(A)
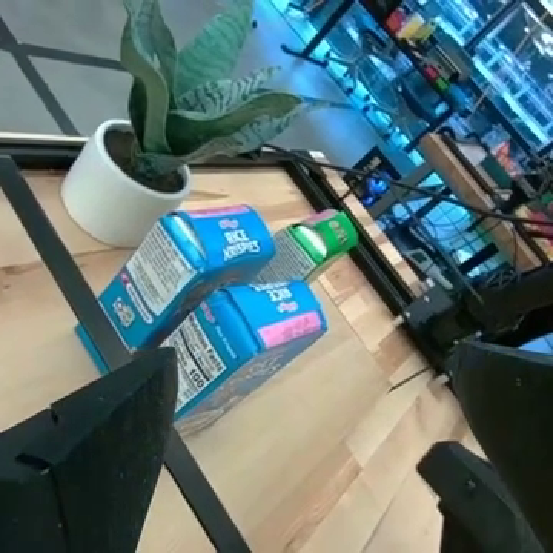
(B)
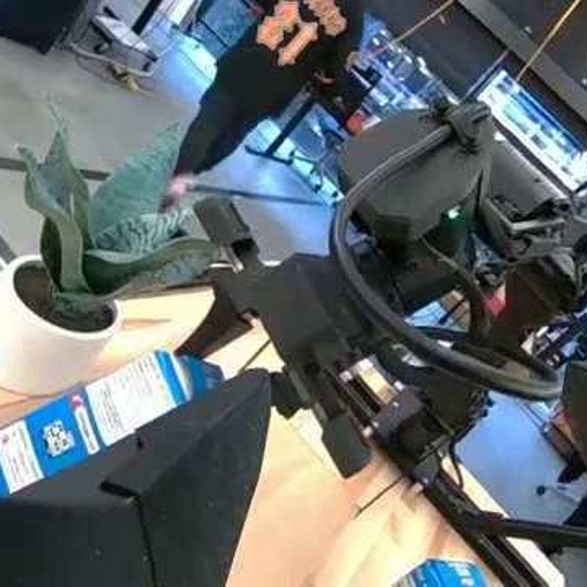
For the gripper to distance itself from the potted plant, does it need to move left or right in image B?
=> right
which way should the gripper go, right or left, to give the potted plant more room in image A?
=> right
